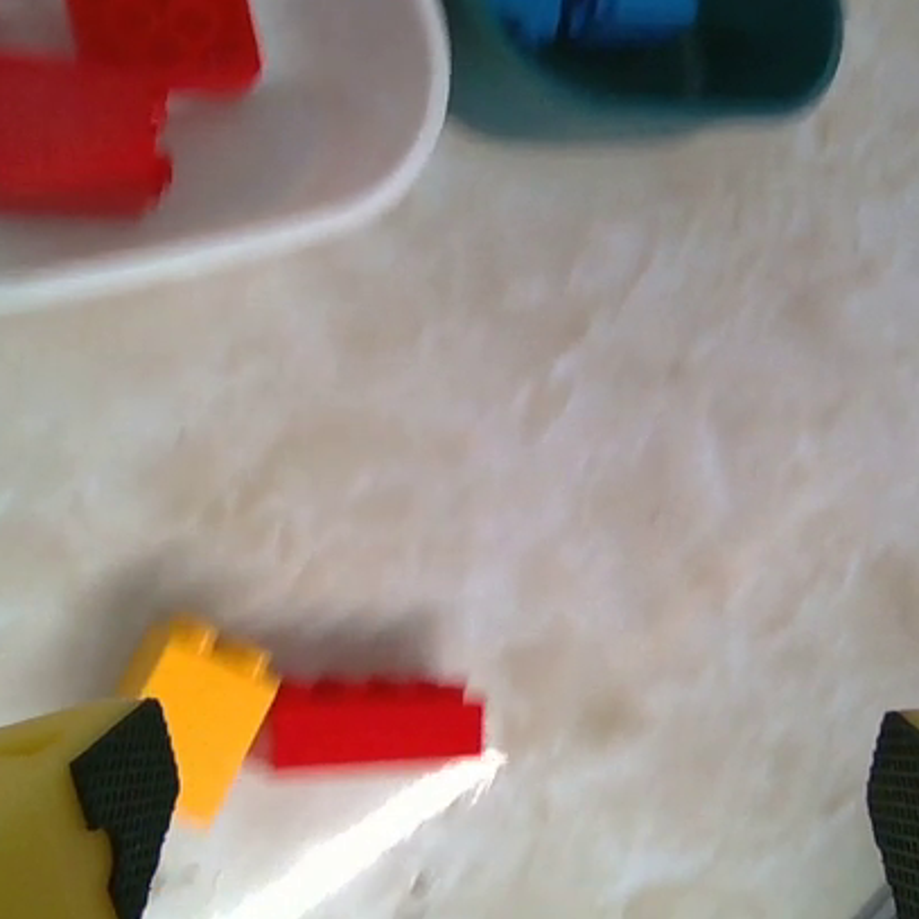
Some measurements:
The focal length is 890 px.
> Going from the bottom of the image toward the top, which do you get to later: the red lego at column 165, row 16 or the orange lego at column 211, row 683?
the red lego
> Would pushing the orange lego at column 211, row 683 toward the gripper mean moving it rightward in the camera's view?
yes
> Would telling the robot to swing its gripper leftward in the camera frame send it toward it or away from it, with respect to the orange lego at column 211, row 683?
toward it
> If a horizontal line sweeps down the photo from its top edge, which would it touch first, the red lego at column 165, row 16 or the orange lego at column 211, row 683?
the red lego
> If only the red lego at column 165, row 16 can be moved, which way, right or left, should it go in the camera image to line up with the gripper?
right
